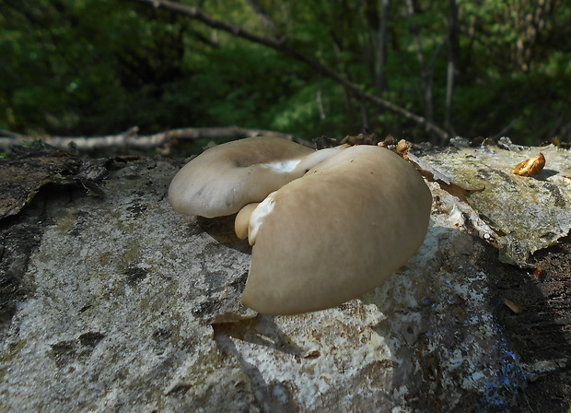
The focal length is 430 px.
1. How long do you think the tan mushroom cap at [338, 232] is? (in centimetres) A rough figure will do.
9 cm.
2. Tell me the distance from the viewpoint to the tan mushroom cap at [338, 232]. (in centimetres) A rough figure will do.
17 cm.
